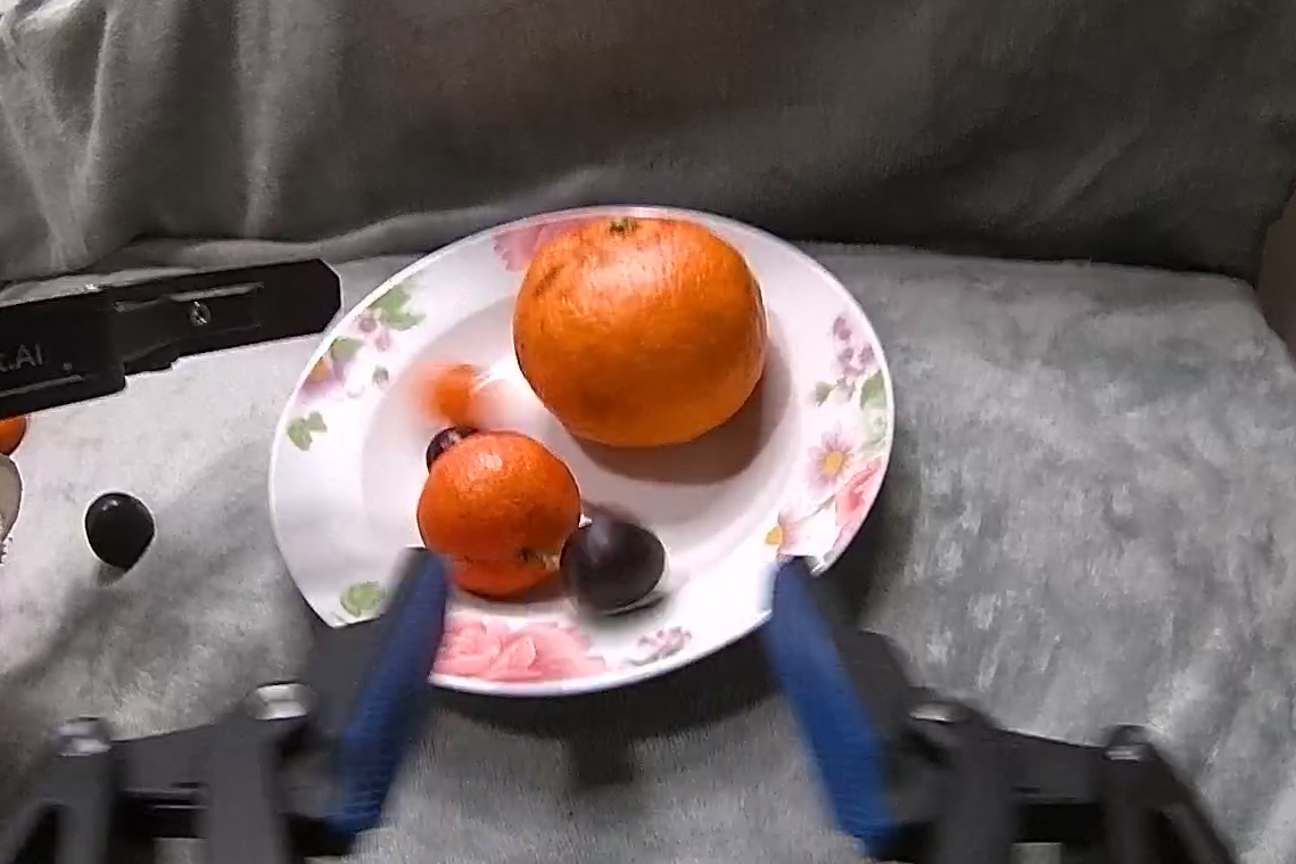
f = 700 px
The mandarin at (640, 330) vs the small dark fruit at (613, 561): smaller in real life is the small dark fruit.
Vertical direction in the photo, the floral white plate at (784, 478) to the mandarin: up.
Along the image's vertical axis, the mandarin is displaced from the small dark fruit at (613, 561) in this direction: up.
